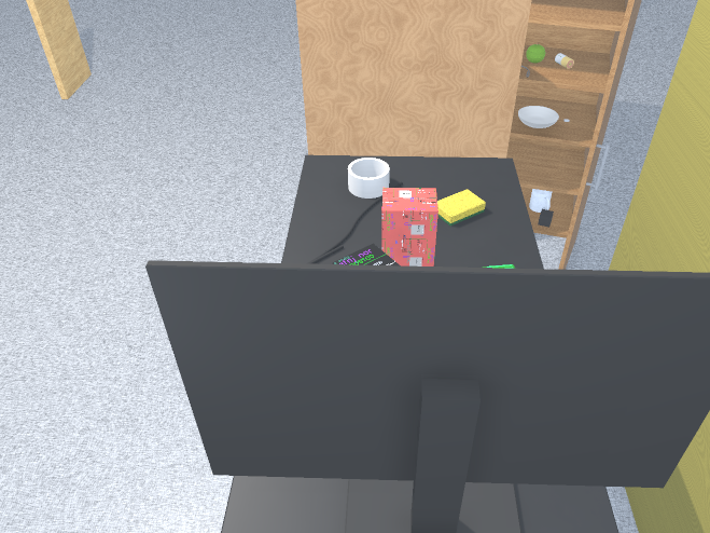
What distance separates the sponge at (460,207) from the camera in inches? Just the number.
=> 48.8
the monitor at (448,341) vs point (211,190), which is further away
=> point (211,190)
Given point (278,214) and point (100,297), return the one closer to the camera.
=> point (100,297)
Can you tell how much farther the camera is from point (266,481) than from point (360,470) in inches? Just the number.
=> 4.3
Where along the depth axis is point (481,250), counting from the camera in inches? Just the number.
=> 46.2
i need the depth for point (422,482)
Give it in inches. Just the number.
=> 26.2
how far the sponge at (460,207) from point (100,297)
Give it in inches. Just the number.
=> 55.7
What distance separates the monitor at (448,341) from point (481,250) in inches? Just the number.
=> 25.5
